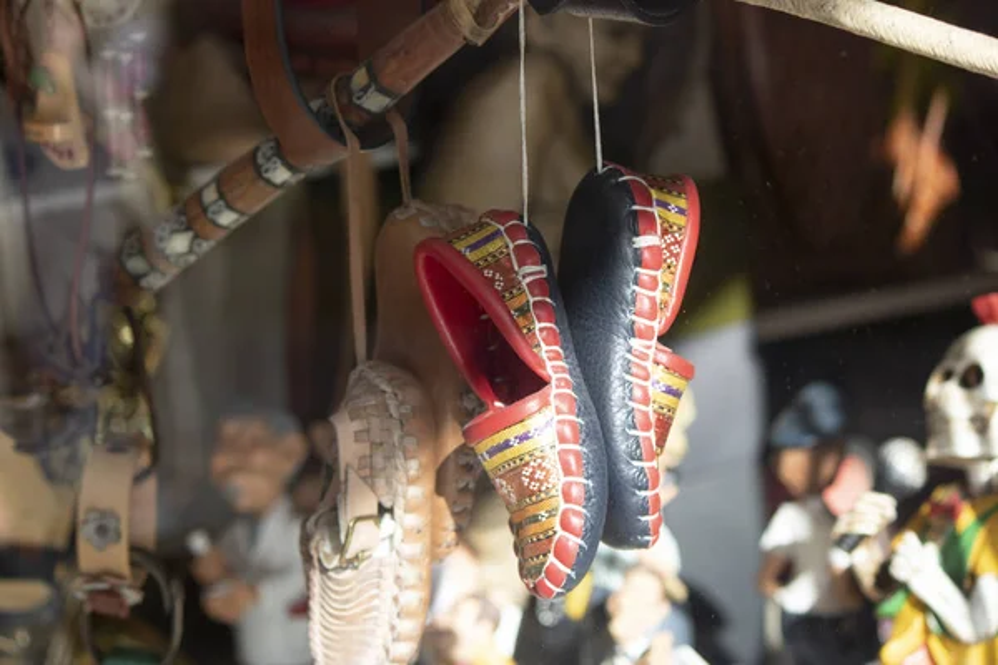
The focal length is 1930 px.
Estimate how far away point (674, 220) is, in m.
0.502
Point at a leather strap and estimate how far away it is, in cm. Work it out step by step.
Position in the image: (355, 231)
Endpoints: (331, 85), (361, 361)
Span in the image = √((361 − 331)² + (361 − 85)²) = 278 px
Actual span ≈ 8.3 cm
Depth = focal length × actual span ÷ span in the image = 1930 × 8.3 ÷ 278 = 57.6 cm
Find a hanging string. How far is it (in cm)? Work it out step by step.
Position in the image: (594, 100)
Endpoints: (589, 19), (599, 172)
Span in the image = √((599 − 589)² + (172 − 19)²) = 153 px
Actual span ≈ 4.3 cm
Depth = focal length × actual span ÷ span in the image = 1930 × 4.3 ÷ 153 = 54.2 cm
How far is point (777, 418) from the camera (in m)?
0.601
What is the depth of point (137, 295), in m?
0.640
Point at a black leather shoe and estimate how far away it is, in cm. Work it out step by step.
Position in the image: (629, 325)
Endpoints: (622, 168), (632, 547)
Span in the image = √((632 − 622)² + (547 − 168)²) = 379 px
Actual span ≈ 9.8 cm
Depth = focal length × actual span ÷ span in the image = 1930 × 9.8 ÷ 379 = 49.9 cm
